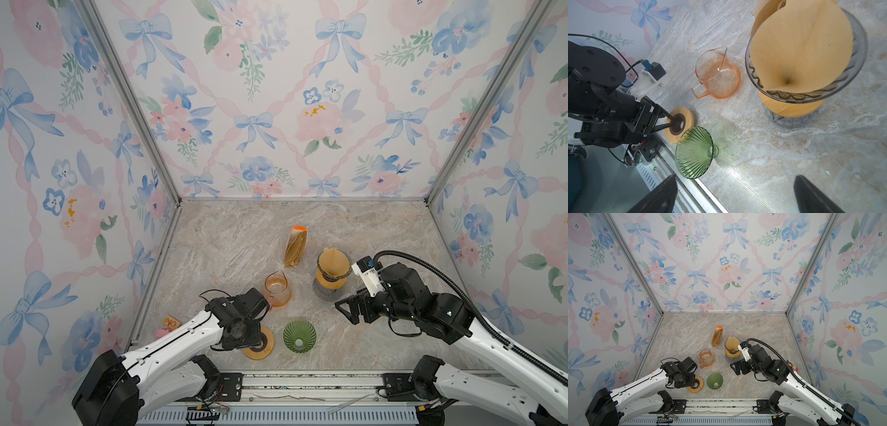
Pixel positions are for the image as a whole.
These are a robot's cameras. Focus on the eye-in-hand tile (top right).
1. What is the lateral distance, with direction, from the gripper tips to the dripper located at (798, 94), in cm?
6.0 centimeters right
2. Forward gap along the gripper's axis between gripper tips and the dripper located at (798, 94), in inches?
approximately 1.9 inches
